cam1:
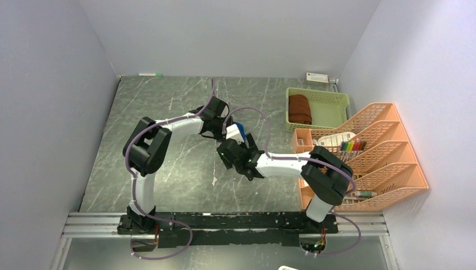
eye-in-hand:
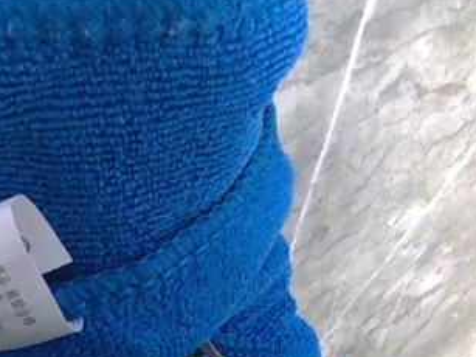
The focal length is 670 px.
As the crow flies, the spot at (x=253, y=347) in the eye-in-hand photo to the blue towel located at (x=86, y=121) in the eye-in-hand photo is 7.1 cm.
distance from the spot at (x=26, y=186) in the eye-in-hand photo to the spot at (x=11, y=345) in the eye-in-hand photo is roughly 2.5 cm
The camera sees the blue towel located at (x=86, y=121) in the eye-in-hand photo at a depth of 8.8 cm.
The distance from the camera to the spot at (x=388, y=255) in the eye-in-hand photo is 25.8 cm.
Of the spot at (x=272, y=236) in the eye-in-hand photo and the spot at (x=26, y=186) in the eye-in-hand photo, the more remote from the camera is the spot at (x=272, y=236) in the eye-in-hand photo.
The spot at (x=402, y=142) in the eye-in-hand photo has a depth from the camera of 23.6 cm.
